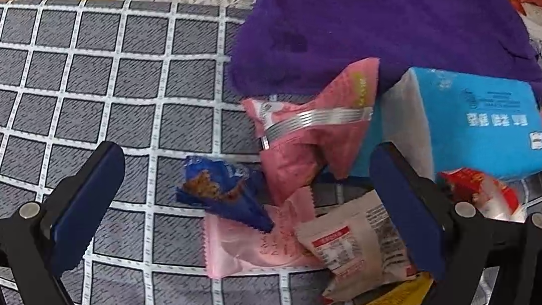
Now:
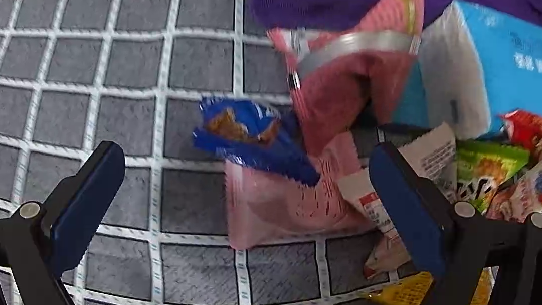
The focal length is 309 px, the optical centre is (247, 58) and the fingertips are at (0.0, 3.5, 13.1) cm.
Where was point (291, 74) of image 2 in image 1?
[260, 138]
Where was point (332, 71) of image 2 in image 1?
[289, 142]
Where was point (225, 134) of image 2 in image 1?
[202, 191]
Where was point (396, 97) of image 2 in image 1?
[350, 158]
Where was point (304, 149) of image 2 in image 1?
[264, 202]
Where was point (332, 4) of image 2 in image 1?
[299, 75]
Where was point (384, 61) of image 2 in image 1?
[334, 133]
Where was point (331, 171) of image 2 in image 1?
[289, 219]
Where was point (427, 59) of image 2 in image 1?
[386, 119]
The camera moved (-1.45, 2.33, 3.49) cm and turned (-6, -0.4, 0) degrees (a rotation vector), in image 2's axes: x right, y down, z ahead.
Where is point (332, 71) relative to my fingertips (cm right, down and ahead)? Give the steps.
Same point in image 1: (289, 142)
Lens distortion: small
Corrected for the turn = (289, 142) rotated by (6, 0.4, 0) degrees = (290, 108)
Disparity in x = 290 - 332 = -42 px
Pixels from centre = 290 - 247 = 43 px
Depth = (focal length × move right - pixels from centre × move ahead) / disparity = (309 × (-1.45) - 43 × 3.49) / (-42) = (-448.05 - 150.07) / (-42) = -598.12 / (-42) = 14.2 cm
Right of the camera = (x - centre x) × depth / focal length = (332 - 247) × 14.2 / 309 = 3.9 cm
Down from the camera = (y - centre y) × depth / focal length = (71 - 58) × 14.2 / 309 = 0.6 cm
Offset = (right, down, depth) - fingertips = (3.9, 0.6, 14.2) - (0.0, 3.5, 13.1) = (3.9, -2.9, 1.1) cm
If I closed now, would that point be between the fingertips? no
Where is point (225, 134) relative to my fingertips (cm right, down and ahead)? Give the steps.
Same point in image 1: (202, 191)
Lens distortion: too large to triangulate
Depth by eye ≈ 13.3 cm
Right of the camera = (x - centre x) × depth / focal length = (225 - 247) × 13.3 / 309 = -0.9 cm
Down from the camera = (y - centre y) × depth / focal length = (134 - 58) × 13.3 / 309 = 3.3 cm
Offset = (right, down, depth) - fingertips = (-0.9, 3.3, 13.3) - (0.0, 3.5, 13.1) = (-0.9, -0.2, 0.2) cm
If I closed now, would that point be between the fingertips? yes
